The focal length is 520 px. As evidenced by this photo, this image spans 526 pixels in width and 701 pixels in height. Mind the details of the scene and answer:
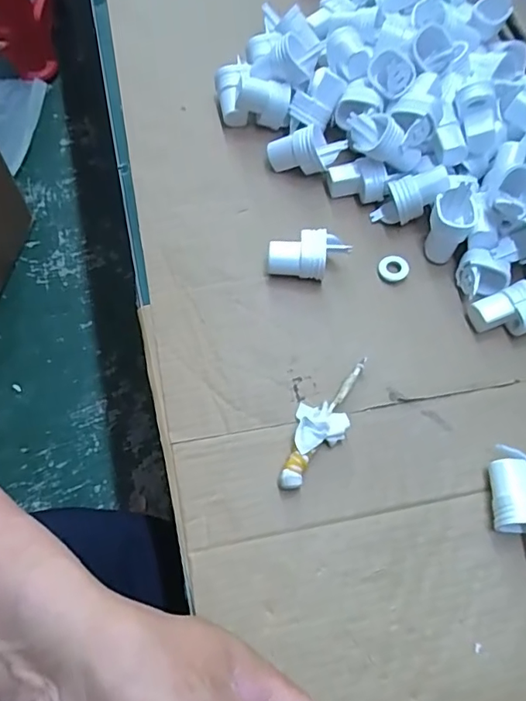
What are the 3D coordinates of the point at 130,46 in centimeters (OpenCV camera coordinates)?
(-12.3, -28.2, 49.5)

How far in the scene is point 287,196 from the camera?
1.431ft

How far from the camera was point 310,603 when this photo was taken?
1.038 ft

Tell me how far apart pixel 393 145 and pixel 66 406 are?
904 mm

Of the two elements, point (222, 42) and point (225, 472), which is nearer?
point (225, 472)

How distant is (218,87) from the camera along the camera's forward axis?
0.460 m

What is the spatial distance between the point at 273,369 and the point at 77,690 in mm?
228

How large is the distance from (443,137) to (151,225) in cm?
24.3

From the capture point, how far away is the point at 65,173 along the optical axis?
4.389 feet

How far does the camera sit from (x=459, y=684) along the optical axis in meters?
0.304

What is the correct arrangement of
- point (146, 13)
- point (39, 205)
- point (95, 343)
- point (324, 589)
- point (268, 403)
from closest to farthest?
point (324, 589), point (268, 403), point (146, 13), point (95, 343), point (39, 205)

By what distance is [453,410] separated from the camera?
1.226 ft

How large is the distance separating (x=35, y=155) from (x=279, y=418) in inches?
49.92

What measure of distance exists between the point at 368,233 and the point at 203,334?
0.160 metres

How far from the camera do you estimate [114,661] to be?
0.206 metres

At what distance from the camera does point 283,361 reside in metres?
0.381

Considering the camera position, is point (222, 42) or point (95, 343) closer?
point (222, 42)

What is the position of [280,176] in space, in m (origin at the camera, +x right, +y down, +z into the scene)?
(0.015, -0.148, 0.449)

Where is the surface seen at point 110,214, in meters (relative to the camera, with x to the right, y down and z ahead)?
(-0.372, -0.330, 1.280)

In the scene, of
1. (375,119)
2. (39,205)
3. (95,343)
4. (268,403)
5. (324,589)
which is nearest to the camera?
(324,589)

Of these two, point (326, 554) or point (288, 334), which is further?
point (288, 334)

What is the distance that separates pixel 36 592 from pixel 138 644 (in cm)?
5.4

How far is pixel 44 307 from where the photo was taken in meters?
1.175
